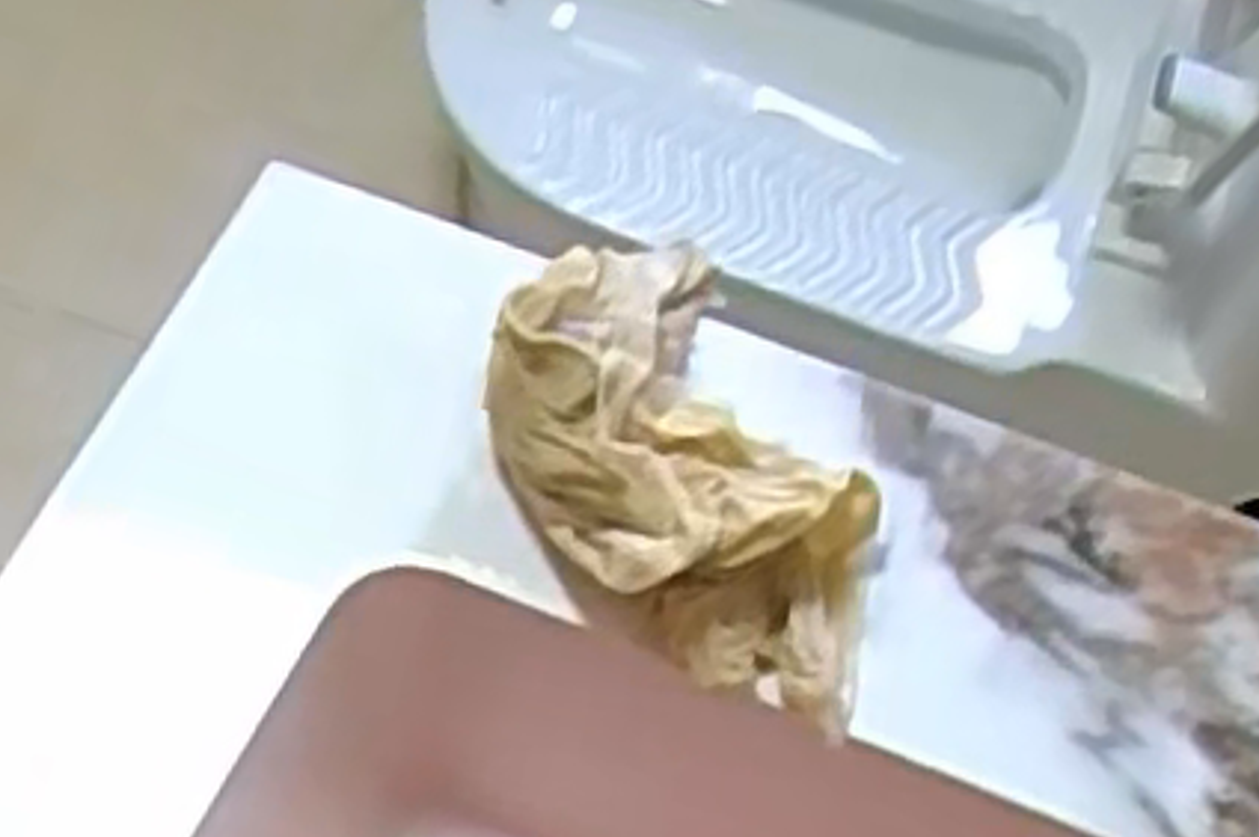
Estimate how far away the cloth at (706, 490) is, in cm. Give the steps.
Edges: (509, 292), (847, 724)
Actual span ≈ 13.2 cm
Apparent span = √((847 − 509)² + (724 − 292)²) = 549 px
Focal length ≈ 1940 px
Depth = focal length × actual span ÷ apparent span = 1940 × 13.2 ÷ 549 = 46.6 cm
